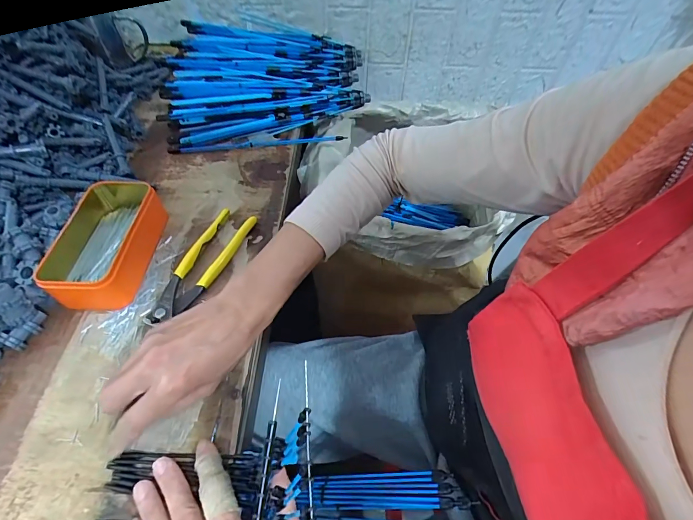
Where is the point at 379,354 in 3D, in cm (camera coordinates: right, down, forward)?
(4.0, 11.4, 42.9)

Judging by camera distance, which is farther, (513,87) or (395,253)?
(513,87)

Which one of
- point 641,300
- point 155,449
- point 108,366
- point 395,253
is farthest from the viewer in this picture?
point 395,253

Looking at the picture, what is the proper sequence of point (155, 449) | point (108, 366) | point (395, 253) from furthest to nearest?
point (395, 253), point (108, 366), point (155, 449)

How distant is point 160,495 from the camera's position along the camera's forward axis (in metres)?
0.260

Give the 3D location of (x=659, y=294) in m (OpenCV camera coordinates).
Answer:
(0.147, 0.016, 0.167)

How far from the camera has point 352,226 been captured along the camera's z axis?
14.28 inches

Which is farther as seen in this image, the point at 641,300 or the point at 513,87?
the point at 513,87

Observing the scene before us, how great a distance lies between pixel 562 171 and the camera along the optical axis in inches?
9.29

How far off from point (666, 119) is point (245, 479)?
13.81 inches

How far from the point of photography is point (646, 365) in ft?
0.604

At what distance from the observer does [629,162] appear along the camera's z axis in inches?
7.10

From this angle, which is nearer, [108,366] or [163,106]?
[108,366]

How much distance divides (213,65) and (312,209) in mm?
350

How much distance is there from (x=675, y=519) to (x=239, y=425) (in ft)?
0.919

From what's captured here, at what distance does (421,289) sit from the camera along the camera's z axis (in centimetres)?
64.0

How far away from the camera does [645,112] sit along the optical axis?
0.605 feet

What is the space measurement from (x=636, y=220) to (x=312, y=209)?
250 mm

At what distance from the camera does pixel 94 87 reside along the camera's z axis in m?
0.499

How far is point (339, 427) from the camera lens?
394 mm

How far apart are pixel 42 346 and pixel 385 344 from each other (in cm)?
35.3

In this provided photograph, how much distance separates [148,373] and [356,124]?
1.799 feet

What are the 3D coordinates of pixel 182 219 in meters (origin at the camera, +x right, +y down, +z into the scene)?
(-0.200, -0.050, 0.435)
